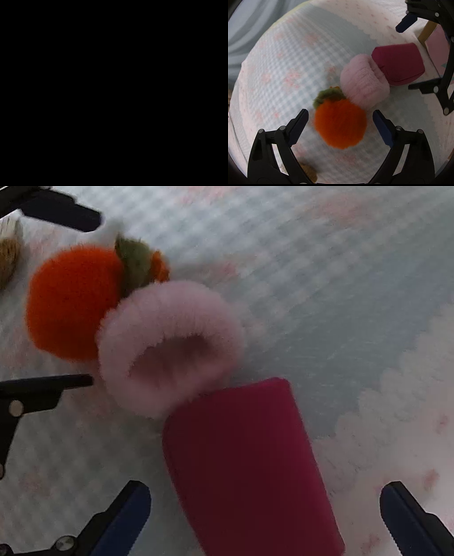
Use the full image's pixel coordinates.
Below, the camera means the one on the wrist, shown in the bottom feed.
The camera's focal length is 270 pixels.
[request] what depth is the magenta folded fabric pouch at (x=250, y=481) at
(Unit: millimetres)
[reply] 92
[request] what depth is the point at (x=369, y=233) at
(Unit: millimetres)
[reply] 142
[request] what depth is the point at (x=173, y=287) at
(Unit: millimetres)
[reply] 98
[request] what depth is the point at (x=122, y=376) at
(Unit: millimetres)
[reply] 101
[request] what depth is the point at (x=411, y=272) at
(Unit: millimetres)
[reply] 136
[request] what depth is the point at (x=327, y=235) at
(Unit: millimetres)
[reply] 143
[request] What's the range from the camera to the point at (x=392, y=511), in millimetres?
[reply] 78
